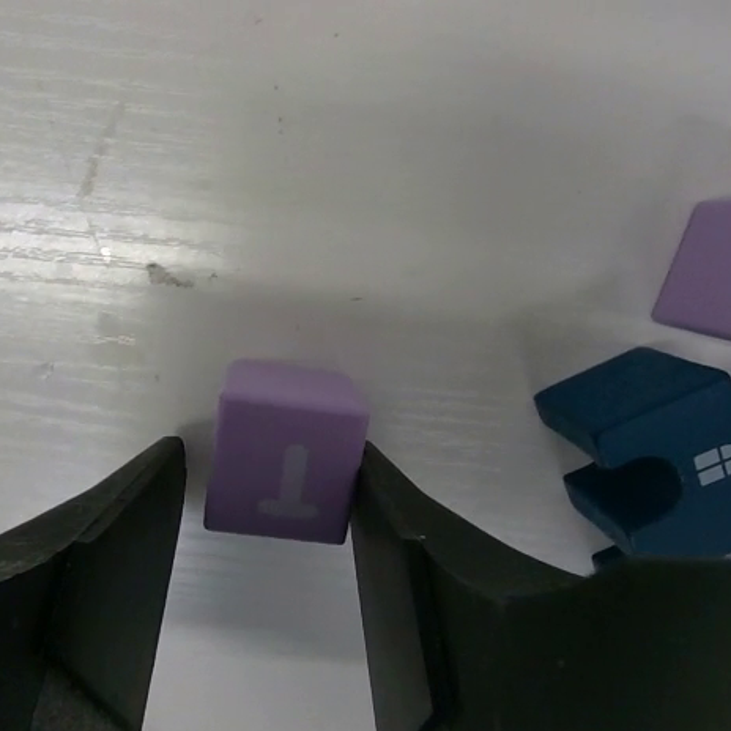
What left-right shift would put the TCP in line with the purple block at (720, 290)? Right: 96 millimetres.
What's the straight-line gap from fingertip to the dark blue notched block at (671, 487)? 89 millimetres.
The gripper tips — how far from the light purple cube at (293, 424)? 29 millimetres.
